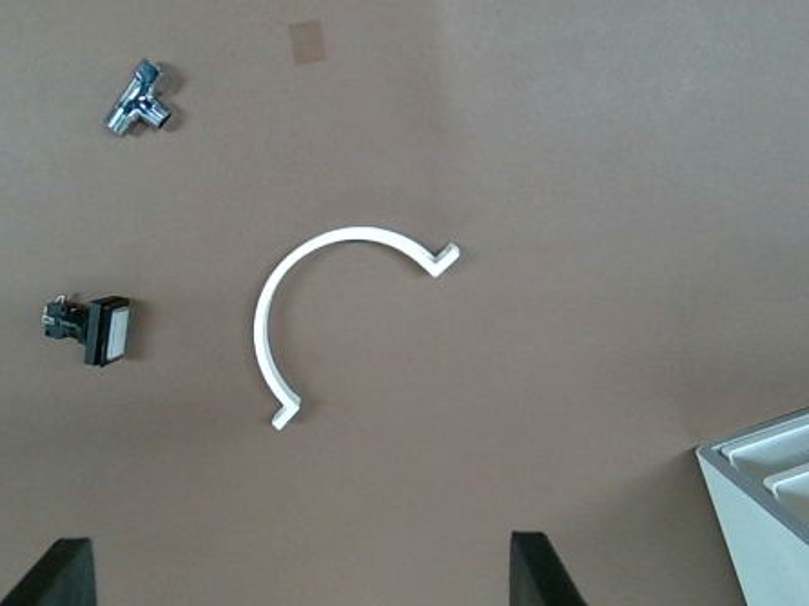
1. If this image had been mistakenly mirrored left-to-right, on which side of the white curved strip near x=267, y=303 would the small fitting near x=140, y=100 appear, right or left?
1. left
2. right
2
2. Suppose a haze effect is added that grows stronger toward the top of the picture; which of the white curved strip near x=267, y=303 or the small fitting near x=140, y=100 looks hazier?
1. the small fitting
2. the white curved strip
1
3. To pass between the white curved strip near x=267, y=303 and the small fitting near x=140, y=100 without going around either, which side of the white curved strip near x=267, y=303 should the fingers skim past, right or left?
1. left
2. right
1
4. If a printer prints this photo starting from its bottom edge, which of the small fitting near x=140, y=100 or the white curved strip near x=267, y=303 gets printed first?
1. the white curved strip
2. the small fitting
1
